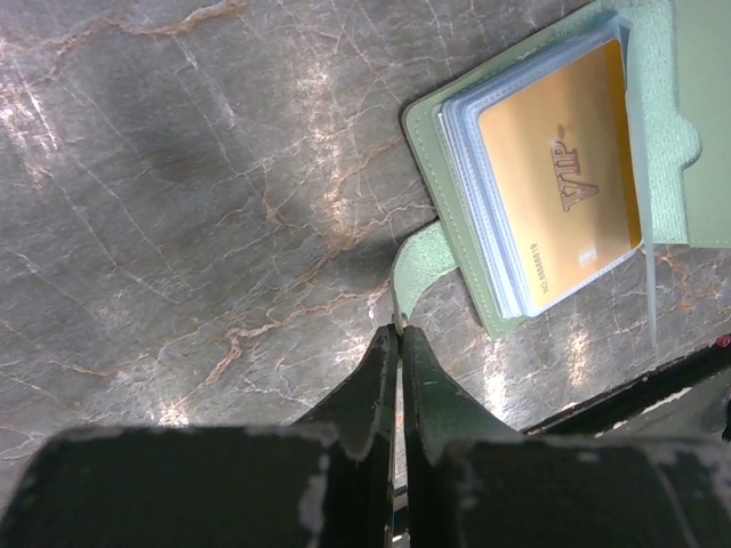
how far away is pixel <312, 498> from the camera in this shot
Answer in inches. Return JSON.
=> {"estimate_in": 1.2}
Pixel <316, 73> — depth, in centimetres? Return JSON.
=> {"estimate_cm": 13.6}
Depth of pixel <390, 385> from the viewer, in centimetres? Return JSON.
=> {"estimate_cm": 9.8}
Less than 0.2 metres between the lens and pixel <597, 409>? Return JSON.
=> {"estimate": false}
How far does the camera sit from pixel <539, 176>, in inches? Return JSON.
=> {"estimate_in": 6.5}
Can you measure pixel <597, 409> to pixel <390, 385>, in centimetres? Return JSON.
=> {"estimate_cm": 23.7}
